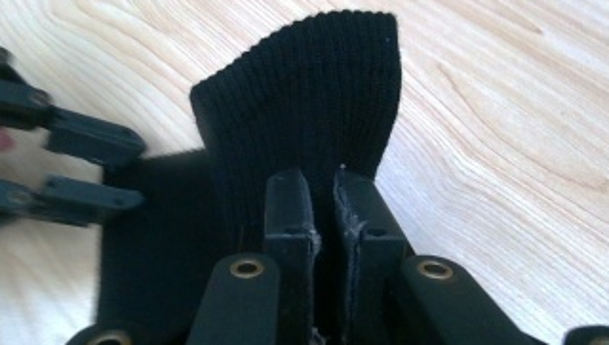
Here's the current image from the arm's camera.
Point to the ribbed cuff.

(301, 101)

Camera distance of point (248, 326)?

2.3 inches.

